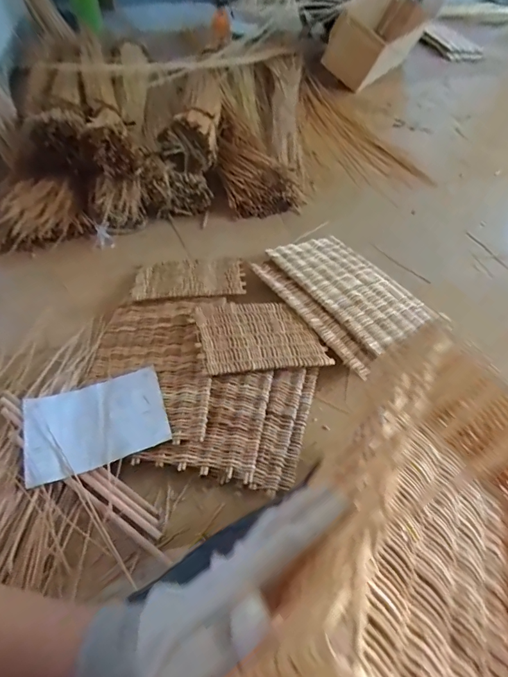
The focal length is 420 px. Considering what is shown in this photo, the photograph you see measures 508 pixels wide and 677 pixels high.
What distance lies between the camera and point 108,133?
1369 millimetres

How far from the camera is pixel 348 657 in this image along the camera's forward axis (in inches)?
7.81

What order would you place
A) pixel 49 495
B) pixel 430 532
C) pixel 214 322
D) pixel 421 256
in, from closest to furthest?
pixel 430 532, pixel 49 495, pixel 214 322, pixel 421 256

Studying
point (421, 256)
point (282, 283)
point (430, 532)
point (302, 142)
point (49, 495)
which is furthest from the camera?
point (302, 142)

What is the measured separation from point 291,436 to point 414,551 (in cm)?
53.3

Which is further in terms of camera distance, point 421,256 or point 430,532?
point 421,256

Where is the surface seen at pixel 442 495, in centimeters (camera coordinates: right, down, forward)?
(24.9, 20.7, 55.3)

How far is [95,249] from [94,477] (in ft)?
2.991

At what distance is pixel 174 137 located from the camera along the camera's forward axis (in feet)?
4.768

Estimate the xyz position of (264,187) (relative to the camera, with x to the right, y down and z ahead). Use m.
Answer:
(0.039, -0.559, 1.551)

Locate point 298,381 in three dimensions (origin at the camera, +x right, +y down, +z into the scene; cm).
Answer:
(11.6, 11.1, 108.6)

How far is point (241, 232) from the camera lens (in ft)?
5.351

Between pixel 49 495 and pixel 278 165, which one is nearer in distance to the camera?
pixel 49 495

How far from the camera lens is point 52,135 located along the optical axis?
54.54 inches

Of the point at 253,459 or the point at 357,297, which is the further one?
the point at 357,297

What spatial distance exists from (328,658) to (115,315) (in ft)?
3.747

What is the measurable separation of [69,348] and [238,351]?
485 millimetres

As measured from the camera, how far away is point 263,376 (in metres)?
1.061

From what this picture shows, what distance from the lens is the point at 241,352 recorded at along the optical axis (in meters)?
1.073

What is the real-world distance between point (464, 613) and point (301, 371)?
2.288 ft

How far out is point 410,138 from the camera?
2007 millimetres

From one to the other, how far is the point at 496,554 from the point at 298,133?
75.70 inches

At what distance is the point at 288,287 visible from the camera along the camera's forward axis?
126.9 cm
